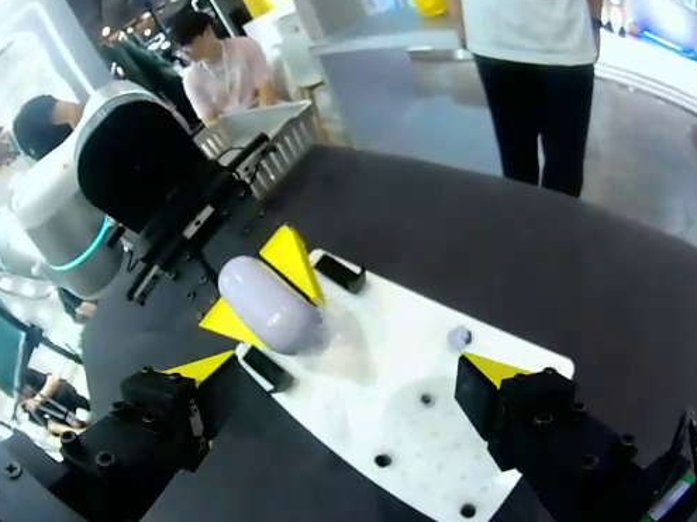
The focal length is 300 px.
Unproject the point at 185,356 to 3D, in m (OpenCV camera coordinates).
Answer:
(-0.220, 0.129, 0.343)

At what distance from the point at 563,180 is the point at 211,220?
34.84 inches

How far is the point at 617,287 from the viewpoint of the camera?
0.626 feet

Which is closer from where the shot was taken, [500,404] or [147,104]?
[500,404]

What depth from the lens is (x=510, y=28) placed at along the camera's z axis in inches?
17.40

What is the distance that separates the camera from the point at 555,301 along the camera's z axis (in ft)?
0.708

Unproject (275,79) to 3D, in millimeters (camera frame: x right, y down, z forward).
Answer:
(-394, -946, 1320)

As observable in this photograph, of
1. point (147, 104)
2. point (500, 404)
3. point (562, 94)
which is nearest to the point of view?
point (500, 404)

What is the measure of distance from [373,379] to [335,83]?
1549 mm

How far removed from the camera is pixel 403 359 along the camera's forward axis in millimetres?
240

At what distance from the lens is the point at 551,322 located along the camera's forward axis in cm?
20.8

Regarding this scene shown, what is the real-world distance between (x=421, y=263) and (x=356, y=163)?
21.3 centimetres

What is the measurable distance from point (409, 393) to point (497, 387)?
6.46 inches

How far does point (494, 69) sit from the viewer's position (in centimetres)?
56.3

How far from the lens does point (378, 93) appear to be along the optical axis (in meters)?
1.589

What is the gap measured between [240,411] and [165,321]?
22.1 centimetres

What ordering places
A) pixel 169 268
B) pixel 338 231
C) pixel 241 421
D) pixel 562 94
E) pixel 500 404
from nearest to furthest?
pixel 500 404 < pixel 169 268 < pixel 241 421 < pixel 338 231 < pixel 562 94

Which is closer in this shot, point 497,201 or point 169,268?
point 169,268

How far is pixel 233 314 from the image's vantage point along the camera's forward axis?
0.131 m

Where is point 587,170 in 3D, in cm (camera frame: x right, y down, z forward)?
(111.2, -41.8, 101.2)

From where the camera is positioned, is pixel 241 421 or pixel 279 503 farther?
pixel 241 421

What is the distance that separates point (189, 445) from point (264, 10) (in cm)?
407.5

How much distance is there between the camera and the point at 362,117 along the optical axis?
5.293ft
